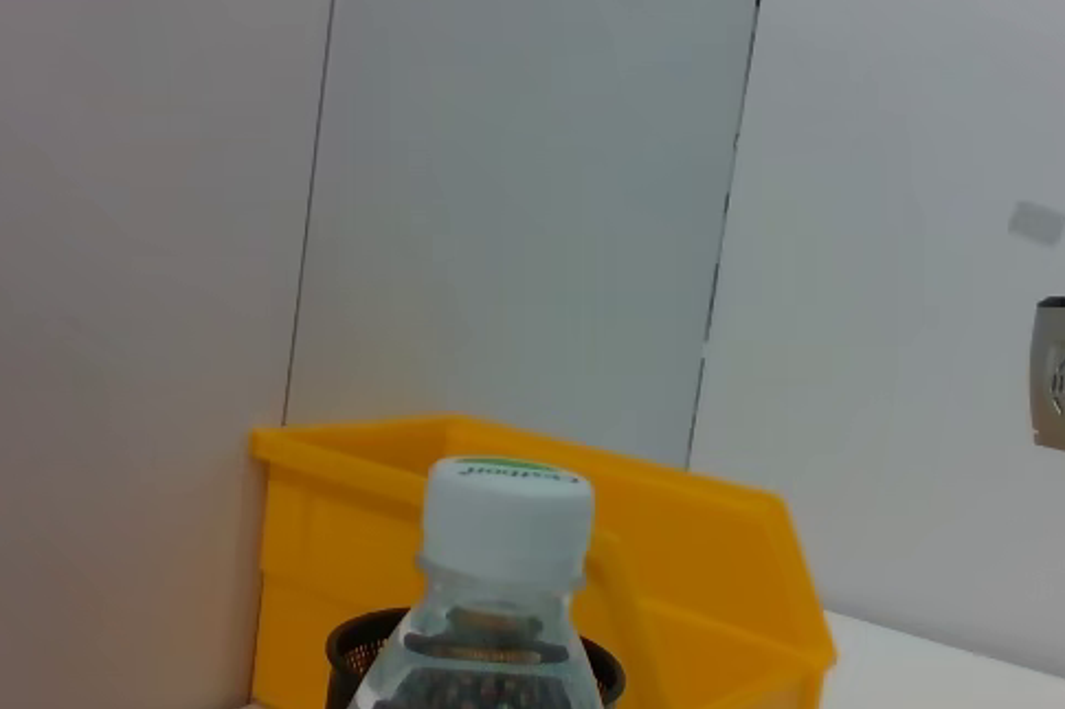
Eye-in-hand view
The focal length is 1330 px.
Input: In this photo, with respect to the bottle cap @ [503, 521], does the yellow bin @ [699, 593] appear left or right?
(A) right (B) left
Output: (A)
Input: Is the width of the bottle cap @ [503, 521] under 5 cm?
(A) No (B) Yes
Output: (B)
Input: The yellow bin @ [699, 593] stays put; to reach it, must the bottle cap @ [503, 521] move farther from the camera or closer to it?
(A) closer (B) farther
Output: (B)
